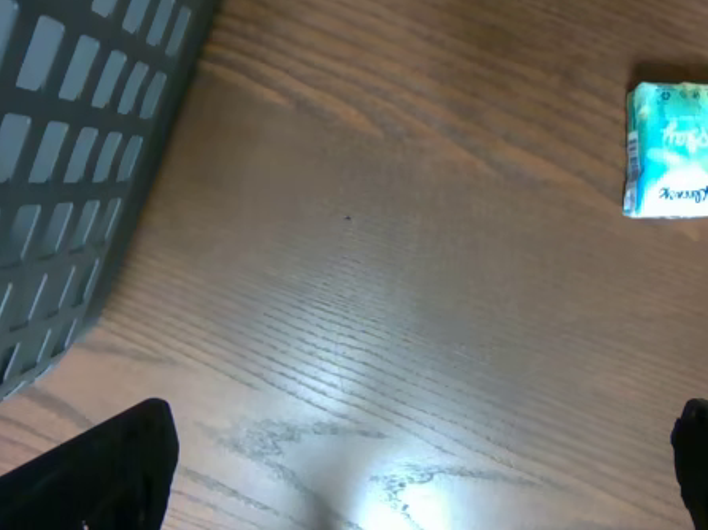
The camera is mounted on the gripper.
1. my fingertips and the basket at (19, 153): how far apart?
~18.7 cm.
